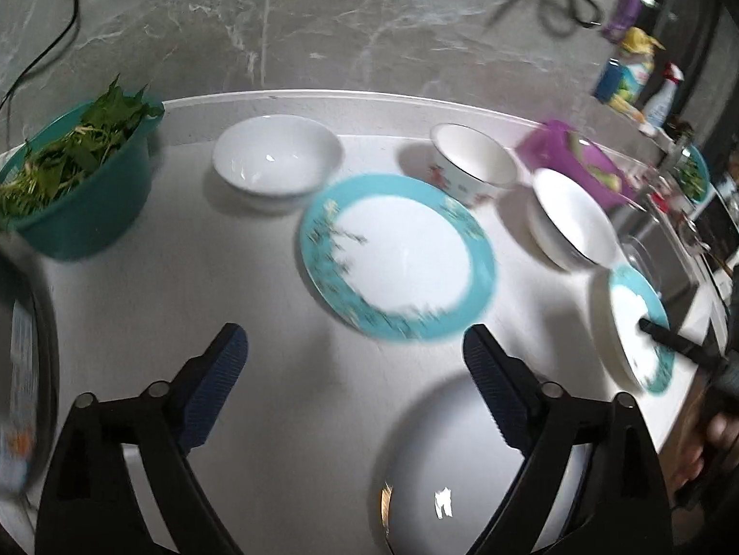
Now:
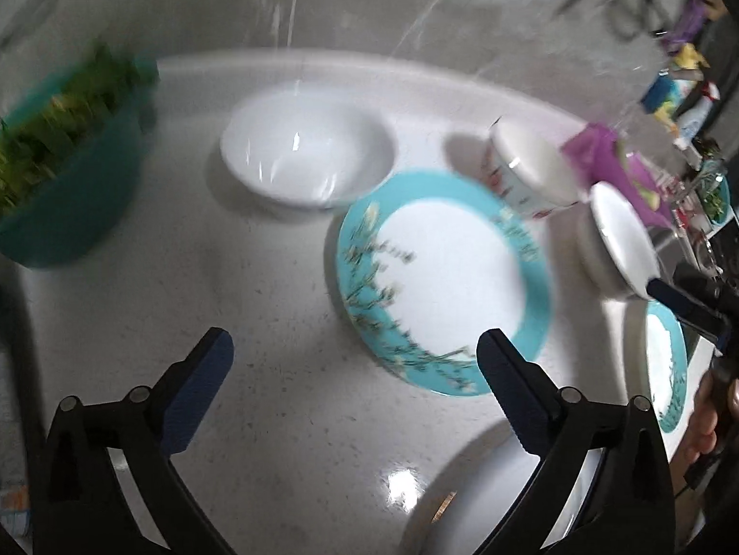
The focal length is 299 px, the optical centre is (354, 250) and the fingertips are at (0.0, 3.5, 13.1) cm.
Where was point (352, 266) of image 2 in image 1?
[314, 246]
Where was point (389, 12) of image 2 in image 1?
[340, 48]
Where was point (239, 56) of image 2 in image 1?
[223, 95]
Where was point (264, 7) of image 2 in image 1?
[241, 51]
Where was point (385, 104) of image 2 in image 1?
[343, 123]
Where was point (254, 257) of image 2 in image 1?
[239, 242]
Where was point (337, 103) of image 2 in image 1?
[299, 121]
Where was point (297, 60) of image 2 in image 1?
[269, 95]
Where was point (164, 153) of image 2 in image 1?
[168, 170]
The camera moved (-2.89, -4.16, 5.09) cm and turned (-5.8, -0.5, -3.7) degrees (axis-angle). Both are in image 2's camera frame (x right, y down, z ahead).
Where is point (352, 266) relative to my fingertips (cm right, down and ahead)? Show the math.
In image 1: (314, 246)
Lens distortion: small
Without the rotation = (314, 246) rotated by (5.8, 0.5, 3.7) degrees = (318, 213)
Parallax in y = 213 − 266 = -53 px
Pixels from centre = 213 − 250 = -37 px
Depth = (focal length × move down − pixels from centre × move ahead) ÷ parallax = (299 × (-4.16) − (-37) × 5.09) ÷ (-53) = (-1243.84 − (-188.33)) ÷ (-53) = -1055.51 ÷ (-53) = 19.9 cm
Right of the camera = (x − centre x) × depth ÷ focal length = (352 − 354) × 19.9 ÷ 299 = -0.1 cm
Down from the camera = (y − centre y) × depth ÷ focal length = (266 − 250) × 19.9 ÷ 299 = 1.1 cm
Offset = (right, down, depth) − fingertips = (-0.1, 1.1, 19.9) − (0.0, 3.5, 13.1) = (-0.1, -2.4, 6.8) cm
Would closing now pinch that exact spot? no
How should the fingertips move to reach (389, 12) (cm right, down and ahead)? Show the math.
In image 1: (340, 48)
Lens distortion: too large to triangulate
Depth ≈ 19.6 cm
Right of the camera ≈ 3.0 cm
Down from the camera ≈ -20.4 cm
Offset = (right, down, depth) − fingertips = (3.0, -20.4, 19.6) − (0.0, 3.5, 13.1) = (3.0, -23.9, 6.5) cm
Would closing now pinch that exact spot? no
